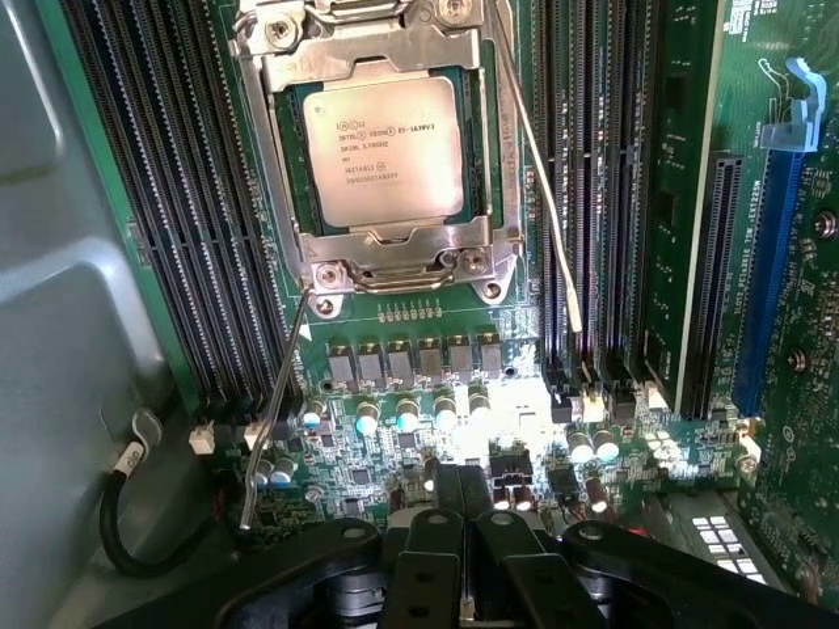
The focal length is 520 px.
[request] Camera directions only: what left/right, up/down and forward/back move takes the cpu seen at <383, 147> to the green motherboard seen at <433, 393>?
1. right by 0.015 m / down by 0.076 m / forward by 0.044 m 2. right by 0.015 m / up by 0.076 m / forward by 0.044 m
[reply] 1
[request] Looking at the gripper camera image, is the cpu narrower than 0.03 m?
1. Yes 2. No
[reply] 2
